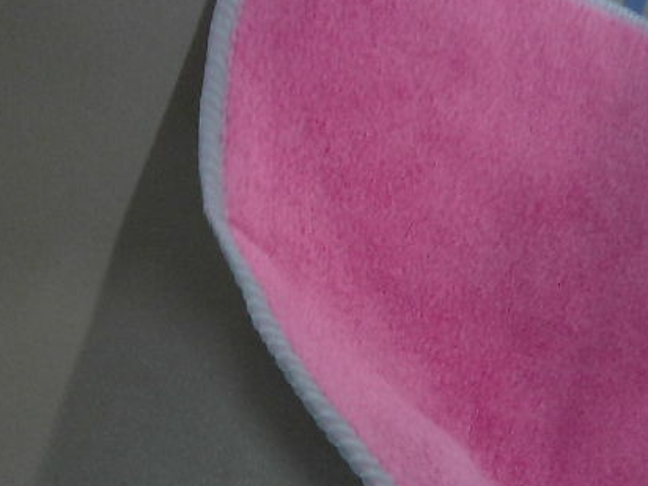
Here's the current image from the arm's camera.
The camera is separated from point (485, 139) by 257 millimeters.
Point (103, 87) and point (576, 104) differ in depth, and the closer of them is point (103, 87).
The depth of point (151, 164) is 225 millimeters.
